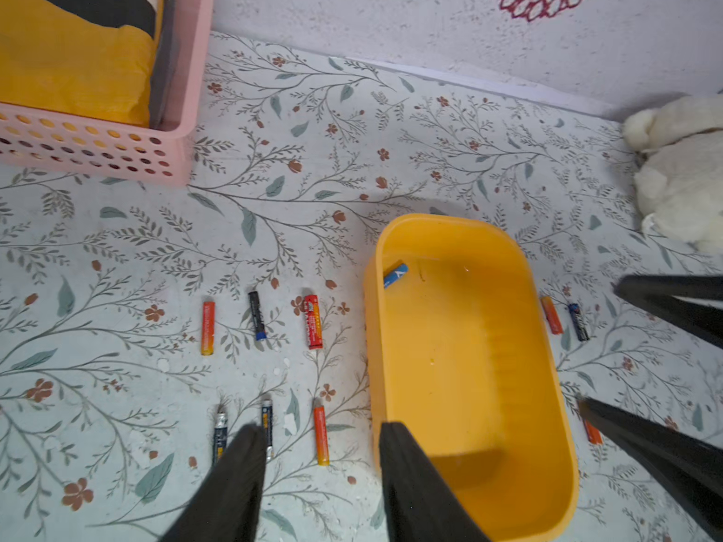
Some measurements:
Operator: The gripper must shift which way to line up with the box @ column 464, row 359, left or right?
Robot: It's right for the box @ column 464, row 359.
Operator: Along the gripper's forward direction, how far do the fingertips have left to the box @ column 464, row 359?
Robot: 184 mm.
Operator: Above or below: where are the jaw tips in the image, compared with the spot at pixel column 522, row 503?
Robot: In the image, the jaw tips are above the spot at pixel column 522, row 503.
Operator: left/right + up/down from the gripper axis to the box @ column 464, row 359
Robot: It's 138 mm right and 142 mm down in the gripper's frame.
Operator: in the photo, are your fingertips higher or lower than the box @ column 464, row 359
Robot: The fingertips are lower in the photo.
